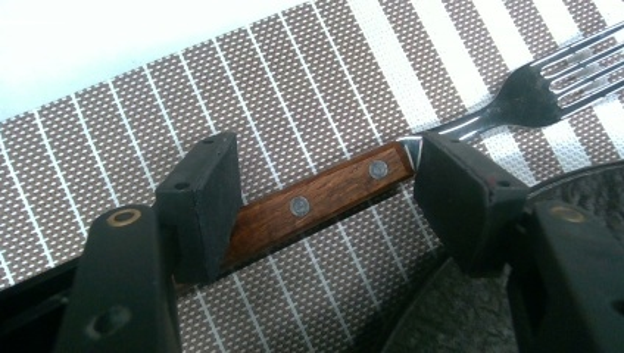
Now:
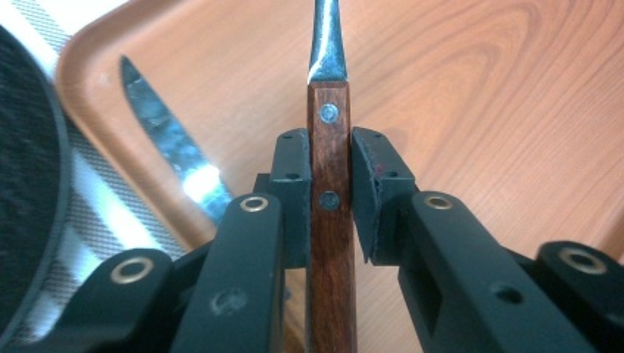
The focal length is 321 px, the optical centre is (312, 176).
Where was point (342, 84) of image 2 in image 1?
moved
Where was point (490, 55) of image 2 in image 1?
out of view
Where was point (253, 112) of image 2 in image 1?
out of view
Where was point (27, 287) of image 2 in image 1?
out of view
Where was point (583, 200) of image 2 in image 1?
out of view
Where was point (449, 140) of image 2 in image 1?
out of view
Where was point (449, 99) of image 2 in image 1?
out of view
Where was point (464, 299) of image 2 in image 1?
on the gripper
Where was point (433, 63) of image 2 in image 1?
out of view
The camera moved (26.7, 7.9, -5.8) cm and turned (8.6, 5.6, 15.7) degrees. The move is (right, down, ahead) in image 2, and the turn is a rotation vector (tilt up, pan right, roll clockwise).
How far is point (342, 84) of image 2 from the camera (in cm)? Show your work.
Same point in image 1: it moved, so can't triangulate
Depth by eye ≈ 11.2 cm
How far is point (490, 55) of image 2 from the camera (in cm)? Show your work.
Same point in image 1: out of view, so can't triangulate
Depth by eye ≈ 22.9 cm
